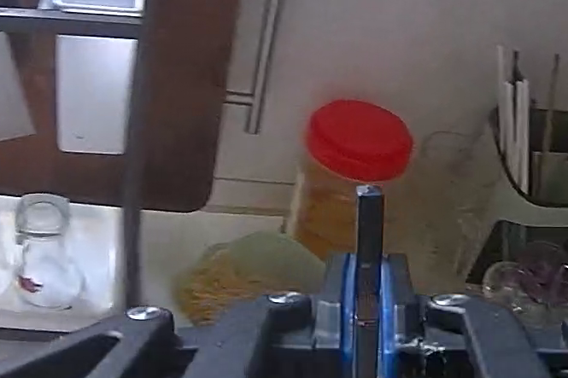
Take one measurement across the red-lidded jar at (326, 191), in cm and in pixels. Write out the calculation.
Real size: about 13.8 cm
Endpoints: (296, 238), (381, 107)
Apparent size = sqrt((381 - 296)^2 + (238 - 107)^2) = 156 px
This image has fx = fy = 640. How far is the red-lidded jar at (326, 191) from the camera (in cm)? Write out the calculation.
Distance from the camera = focal length * real size / apparent size = 640 * 13.8 / 156 = 56.6 cm
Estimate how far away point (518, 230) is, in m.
0.576
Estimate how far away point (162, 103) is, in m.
0.469
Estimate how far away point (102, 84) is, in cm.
34.7
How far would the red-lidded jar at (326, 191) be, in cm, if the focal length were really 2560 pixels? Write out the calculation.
Distance from the camera = focal length * real size / apparent size = 2560 * 13.8 / 156 = 226.5 cm
